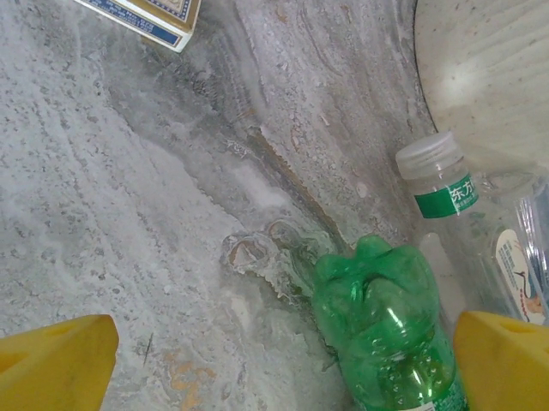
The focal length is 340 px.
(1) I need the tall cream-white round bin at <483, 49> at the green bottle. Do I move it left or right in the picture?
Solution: left
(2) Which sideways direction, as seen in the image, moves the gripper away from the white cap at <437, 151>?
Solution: left
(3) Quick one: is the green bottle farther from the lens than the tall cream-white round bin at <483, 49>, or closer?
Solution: closer
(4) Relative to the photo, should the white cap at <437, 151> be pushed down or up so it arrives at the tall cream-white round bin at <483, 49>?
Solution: up
